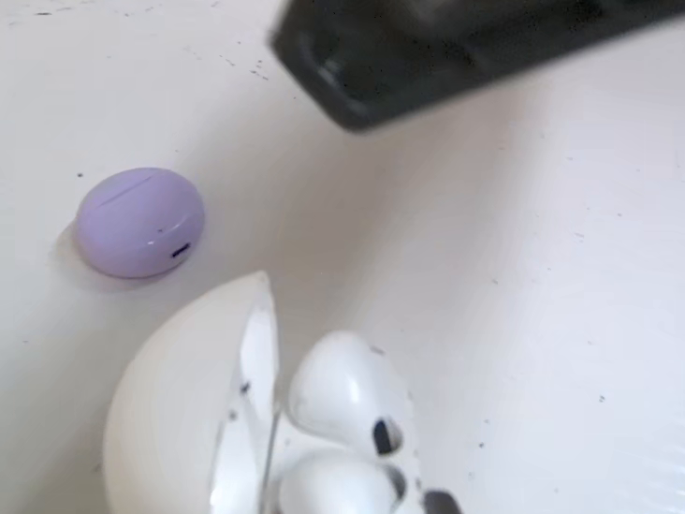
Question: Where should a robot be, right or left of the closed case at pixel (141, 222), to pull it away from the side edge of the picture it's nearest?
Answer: right

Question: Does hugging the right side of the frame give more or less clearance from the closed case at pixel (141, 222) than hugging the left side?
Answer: more

